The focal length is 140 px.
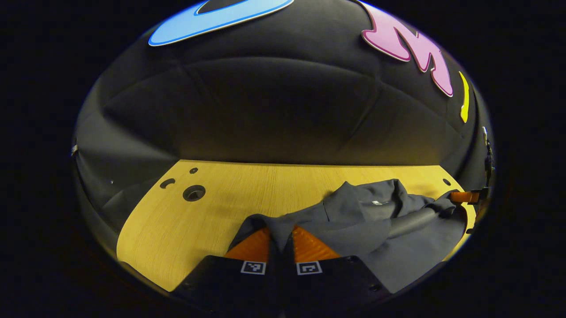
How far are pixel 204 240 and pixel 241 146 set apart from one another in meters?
0.210

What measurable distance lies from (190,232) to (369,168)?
426mm

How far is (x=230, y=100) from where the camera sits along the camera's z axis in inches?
7.47

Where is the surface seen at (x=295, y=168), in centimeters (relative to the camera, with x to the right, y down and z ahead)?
(3.0, 1.5, 32.4)

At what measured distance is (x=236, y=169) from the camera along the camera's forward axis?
1.017 ft

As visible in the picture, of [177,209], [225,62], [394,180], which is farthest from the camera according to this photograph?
[394,180]

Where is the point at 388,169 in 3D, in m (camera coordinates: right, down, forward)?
(0.308, 0.023, 0.326)

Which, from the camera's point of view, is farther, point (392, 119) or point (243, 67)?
point (392, 119)

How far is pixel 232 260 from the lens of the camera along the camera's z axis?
0.065 metres

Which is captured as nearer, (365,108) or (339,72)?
(339,72)

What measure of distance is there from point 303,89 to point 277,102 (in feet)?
0.151

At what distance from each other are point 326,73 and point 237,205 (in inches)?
10.87

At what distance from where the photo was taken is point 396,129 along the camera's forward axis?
0.748ft

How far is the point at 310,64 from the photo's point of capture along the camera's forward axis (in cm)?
14.8

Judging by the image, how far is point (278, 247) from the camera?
0.095 meters

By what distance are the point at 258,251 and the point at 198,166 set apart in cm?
30.6

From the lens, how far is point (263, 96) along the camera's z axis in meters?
0.188

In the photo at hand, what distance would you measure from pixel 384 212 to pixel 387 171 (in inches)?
7.04

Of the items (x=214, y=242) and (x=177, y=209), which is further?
(x=177, y=209)

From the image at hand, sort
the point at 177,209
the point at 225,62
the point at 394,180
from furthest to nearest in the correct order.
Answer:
the point at 394,180 > the point at 177,209 > the point at 225,62

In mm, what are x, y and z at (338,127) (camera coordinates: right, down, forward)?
(102, -73, 236)

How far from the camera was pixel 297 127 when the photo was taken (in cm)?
23.7

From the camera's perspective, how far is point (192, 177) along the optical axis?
0.278m
